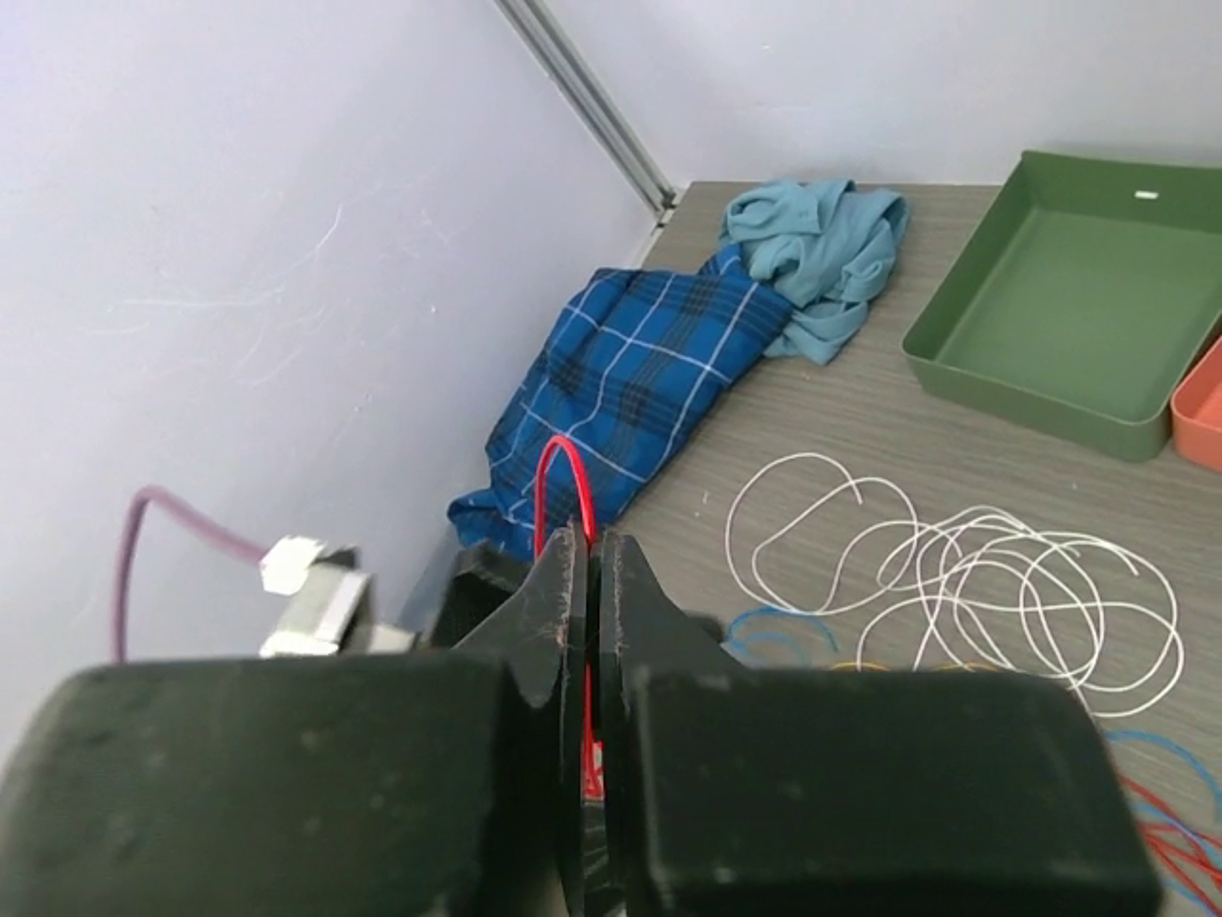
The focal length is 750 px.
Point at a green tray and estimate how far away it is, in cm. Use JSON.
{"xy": [1066, 323], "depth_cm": 57.6}
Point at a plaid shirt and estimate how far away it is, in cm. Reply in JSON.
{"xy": [646, 344], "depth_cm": 73.2}
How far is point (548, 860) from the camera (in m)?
0.065
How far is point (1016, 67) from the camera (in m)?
0.557
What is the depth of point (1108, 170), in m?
0.555
